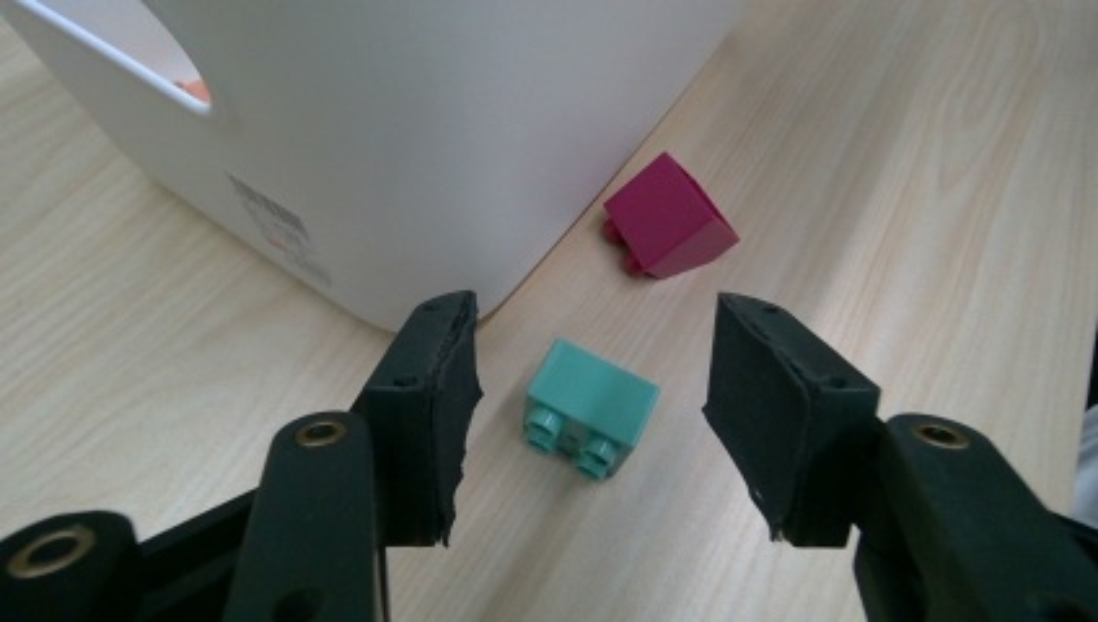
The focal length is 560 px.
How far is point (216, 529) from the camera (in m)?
0.063
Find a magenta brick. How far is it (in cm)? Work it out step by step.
Position in the image: (669, 218)
Opposite edges: (629, 183), (695, 266)
Span in the image = sqrt((695 - 629)^2 + (266 - 183)^2) = 106 px
Actual span ≈ 3.8 cm
Depth = focal length * actual span / span in the image = 560 * 3.8 / 106 = 20.1 cm
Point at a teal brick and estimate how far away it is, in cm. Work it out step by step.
Position in the image: (591, 410)
Opposite edges: (530, 383), (638, 438)
Span in the image = sqrt((638 - 530)^2 + (438 - 383)^2) = 121 px
Actual span ≈ 3.1 cm
Depth = focal length * actual span / span in the image = 560 * 3.1 / 121 = 14.3 cm
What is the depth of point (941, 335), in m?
0.201
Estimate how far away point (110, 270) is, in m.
0.192
